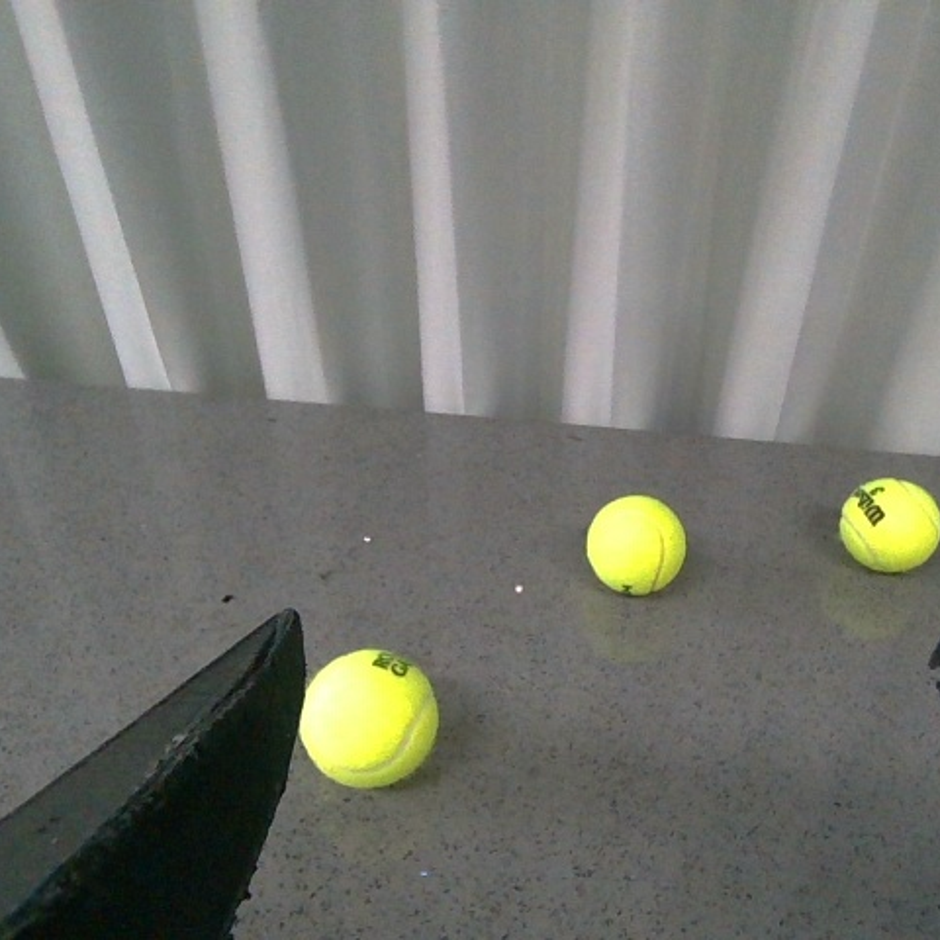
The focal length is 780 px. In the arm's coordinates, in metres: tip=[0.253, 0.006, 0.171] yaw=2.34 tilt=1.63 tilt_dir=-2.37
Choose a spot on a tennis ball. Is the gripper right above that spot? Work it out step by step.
Tennis ball: pixel (371, 717)
Where the gripper would land: below the picture
Gap right in the picture ≈ -0.084 m
Gap up in the picture ≈ 0.198 m
Picture right, in the arm's axes = (cos(yaw), sin(yaw)) = (cos(2.34), sin(2.34)) = (-0.696, 0.718)
Picture up, in the arm's axes = (-sin(yaw), cos(yaw)) = (-0.718, -0.696)
Move = gap right × picture right + gap up × picture up = -0.084 × (-0.696, 0.718) + 0.198 × (-0.718, -0.696) = (-0.084, -0.198) m
Target = tip + move = (0.253, 0.006) + (-0.084, -0.198) = (0.169, -0.192) m
Length of the move = √((-0.084)² + (-0.198)²) = 0.215 m
Lined up (within 0.02 m)? 0.215 ≥ 0.02, so no
